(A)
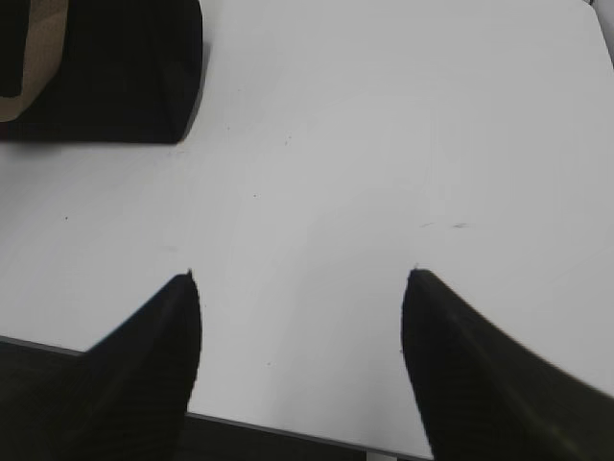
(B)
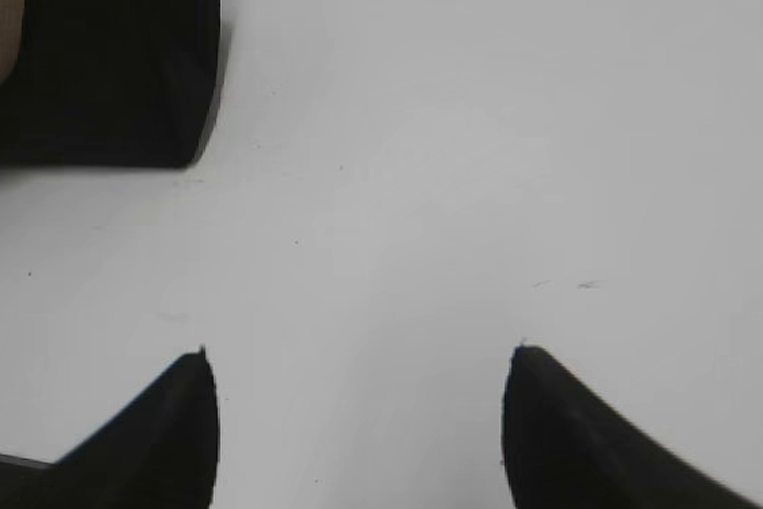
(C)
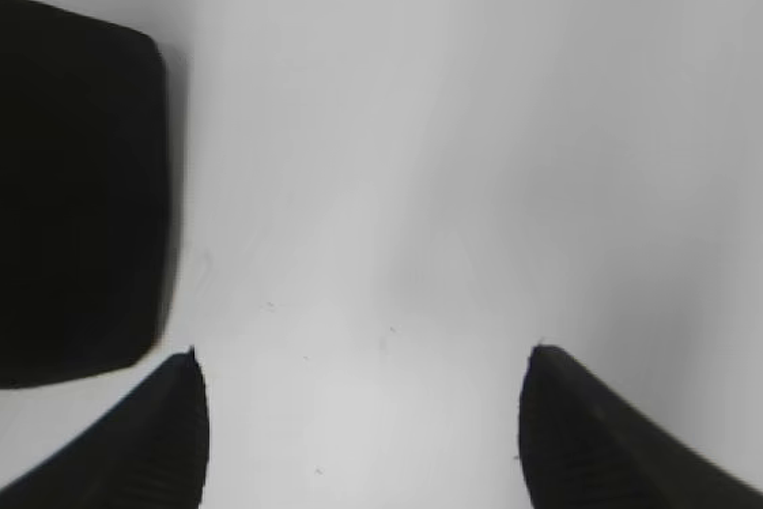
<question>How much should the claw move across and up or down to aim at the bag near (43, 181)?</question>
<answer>111 millimetres to the left and 3 millimetres up.</answer>
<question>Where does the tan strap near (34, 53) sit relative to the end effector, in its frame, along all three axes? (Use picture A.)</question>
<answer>To get to the tan strap near (34, 53): 191 millimetres to the left, 36 millimetres up and 267 millimetres forward.</answer>
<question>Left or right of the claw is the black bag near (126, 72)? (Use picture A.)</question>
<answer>Looks like left.</answer>
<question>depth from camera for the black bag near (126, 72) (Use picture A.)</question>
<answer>373 millimetres, roughly.</answer>
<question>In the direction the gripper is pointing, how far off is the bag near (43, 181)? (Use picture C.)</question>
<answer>131 millimetres in the pointing direction.</answer>
